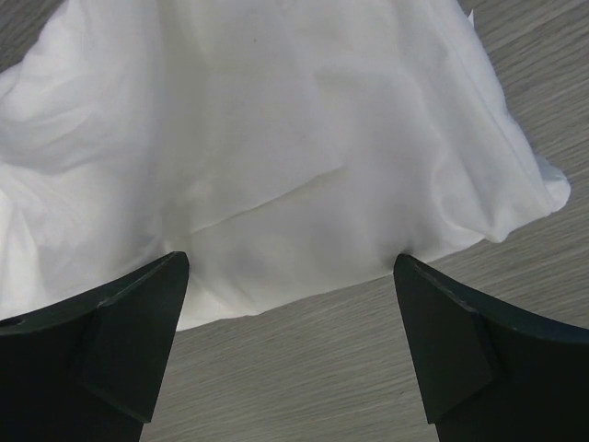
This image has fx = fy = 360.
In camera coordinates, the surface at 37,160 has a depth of 14 cm.
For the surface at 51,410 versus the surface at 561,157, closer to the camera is the surface at 51,410.
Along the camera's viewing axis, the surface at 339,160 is 14 cm out.
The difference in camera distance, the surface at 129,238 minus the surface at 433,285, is 4 cm.
